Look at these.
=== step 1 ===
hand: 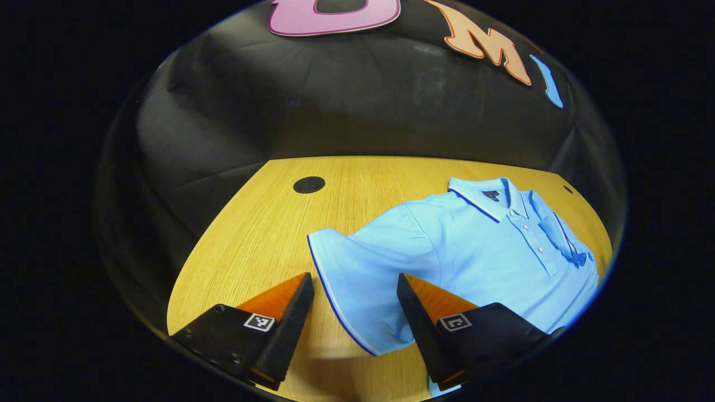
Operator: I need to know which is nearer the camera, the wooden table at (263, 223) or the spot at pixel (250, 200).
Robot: wooden table at (263, 223)
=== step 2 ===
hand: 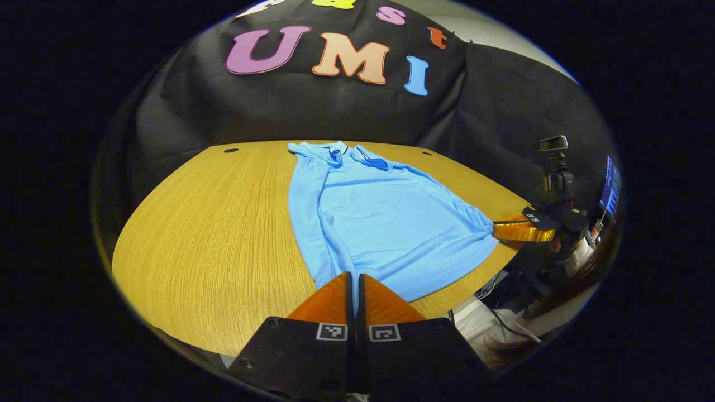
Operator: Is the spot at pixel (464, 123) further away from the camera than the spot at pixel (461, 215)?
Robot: yes
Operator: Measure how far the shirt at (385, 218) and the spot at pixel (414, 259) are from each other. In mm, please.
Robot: 87
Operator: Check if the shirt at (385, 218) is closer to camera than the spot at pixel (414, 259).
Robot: no
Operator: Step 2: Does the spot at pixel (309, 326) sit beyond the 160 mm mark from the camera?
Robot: no
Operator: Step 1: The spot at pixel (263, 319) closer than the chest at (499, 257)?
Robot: yes
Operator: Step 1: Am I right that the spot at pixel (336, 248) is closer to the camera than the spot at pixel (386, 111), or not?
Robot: yes
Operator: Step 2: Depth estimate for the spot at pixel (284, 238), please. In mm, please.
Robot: 193
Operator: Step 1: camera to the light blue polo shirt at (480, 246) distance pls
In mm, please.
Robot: 179
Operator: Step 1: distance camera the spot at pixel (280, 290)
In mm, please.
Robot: 112
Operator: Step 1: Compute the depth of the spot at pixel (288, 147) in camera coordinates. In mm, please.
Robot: 389
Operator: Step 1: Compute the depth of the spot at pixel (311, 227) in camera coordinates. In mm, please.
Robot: 220
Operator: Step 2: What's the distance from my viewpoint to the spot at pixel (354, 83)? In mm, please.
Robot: 591
